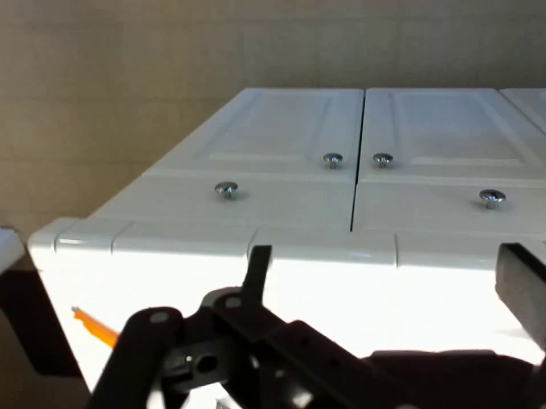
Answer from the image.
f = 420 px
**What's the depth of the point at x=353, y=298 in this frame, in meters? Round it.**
0.44

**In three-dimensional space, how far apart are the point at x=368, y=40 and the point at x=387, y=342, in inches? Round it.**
34

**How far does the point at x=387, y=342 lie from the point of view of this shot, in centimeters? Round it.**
47

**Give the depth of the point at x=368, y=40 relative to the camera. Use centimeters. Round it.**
109

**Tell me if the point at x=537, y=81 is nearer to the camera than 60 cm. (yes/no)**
no

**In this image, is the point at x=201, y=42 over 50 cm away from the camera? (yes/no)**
yes

